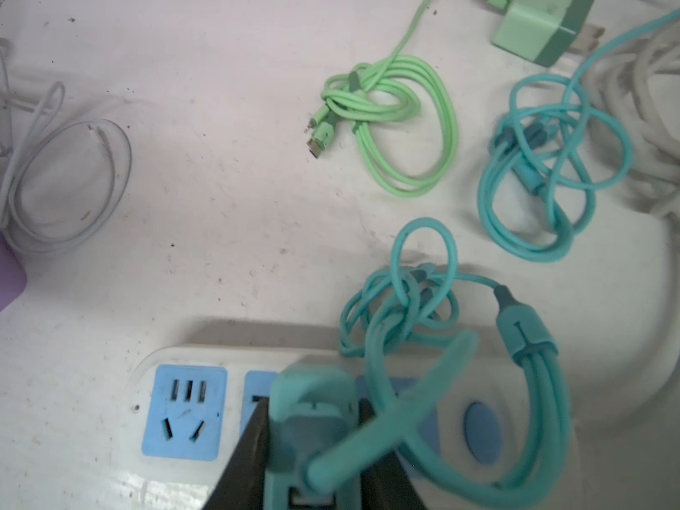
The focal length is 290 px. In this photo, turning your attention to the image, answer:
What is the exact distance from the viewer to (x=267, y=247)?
0.531 feet

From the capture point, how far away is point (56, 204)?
0.541ft

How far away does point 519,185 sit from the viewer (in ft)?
0.577

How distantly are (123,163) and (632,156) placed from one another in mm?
292

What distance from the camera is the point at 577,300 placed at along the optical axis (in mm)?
159

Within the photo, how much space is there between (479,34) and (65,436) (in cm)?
33.7

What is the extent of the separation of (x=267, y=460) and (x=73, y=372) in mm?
144

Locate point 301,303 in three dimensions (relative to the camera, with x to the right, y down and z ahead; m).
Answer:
(-0.022, 0.024, 0.154)

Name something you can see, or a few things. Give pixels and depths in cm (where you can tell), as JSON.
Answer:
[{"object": "thin white cable", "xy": [126, 162]}, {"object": "teal plug", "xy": [311, 423], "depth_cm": 6.9}, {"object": "teal cable", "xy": [415, 309]}, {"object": "green cable", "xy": [392, 132]}, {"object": "green charger", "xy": [538, 26], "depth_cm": 18.9}, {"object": "white power strip", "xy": [185, 410], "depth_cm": 11.3}]

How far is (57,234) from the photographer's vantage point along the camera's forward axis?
0.525ft

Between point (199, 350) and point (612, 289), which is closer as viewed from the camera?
point (199, 350)

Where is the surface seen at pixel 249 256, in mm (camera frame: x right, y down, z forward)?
(-52, 1, 160)

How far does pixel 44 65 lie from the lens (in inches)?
7.67

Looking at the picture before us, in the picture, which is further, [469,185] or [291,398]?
[469,185]

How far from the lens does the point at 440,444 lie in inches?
4.41

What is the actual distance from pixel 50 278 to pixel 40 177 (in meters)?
0.069

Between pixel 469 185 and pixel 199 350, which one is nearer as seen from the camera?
pixel 199 350

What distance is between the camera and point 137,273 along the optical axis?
0.509 ft
